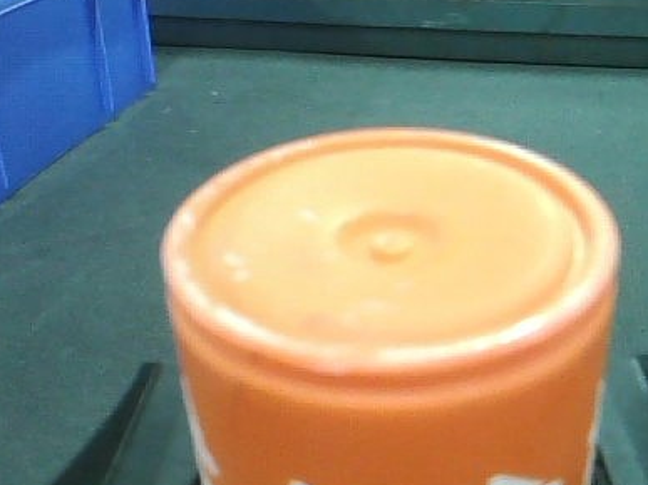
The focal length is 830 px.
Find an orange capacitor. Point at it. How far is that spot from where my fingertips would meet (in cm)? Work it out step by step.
Where the fingertips would meet: pixel (389, 393), depth ≈ 12.0 cm
Orange capacitor: pixel (390, 318), depth ≈ 7.2 cm
Forward = object depth − fingertip depth = 7.2 − 12.0 = -4.8 cm
Right of the fingertips ≈ 0.0 cm
Down from the fingertips ≈ -1.9 cm
Straight-line distance = √(forward² + right² + down²) = √((-4.8)² + 0.0² + (-1.9)²) = 5.2 cm
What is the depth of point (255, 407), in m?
0.071
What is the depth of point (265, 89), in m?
0.978
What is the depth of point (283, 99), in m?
0.949
